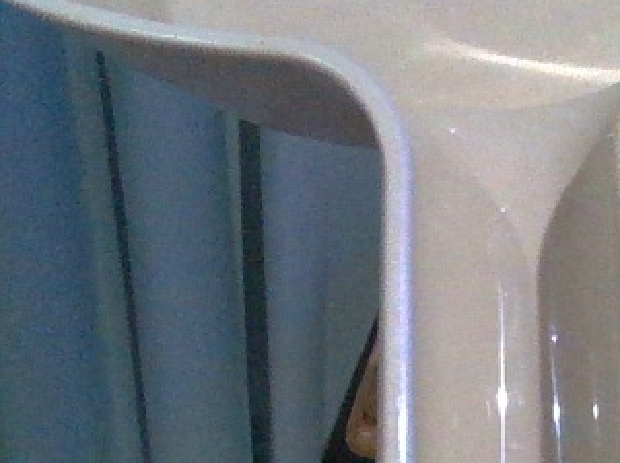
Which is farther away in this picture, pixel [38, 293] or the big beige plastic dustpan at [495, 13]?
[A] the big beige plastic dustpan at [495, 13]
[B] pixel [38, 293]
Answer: [B]
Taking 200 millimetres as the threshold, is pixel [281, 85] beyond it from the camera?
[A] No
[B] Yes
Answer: [A]
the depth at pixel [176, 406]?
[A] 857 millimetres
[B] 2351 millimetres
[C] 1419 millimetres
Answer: [A]
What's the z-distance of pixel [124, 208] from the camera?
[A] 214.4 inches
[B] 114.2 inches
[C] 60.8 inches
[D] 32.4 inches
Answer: [D]
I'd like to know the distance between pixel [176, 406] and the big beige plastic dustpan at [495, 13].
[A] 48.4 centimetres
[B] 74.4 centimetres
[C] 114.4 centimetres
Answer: [B]
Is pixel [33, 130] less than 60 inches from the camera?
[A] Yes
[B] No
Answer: [A]
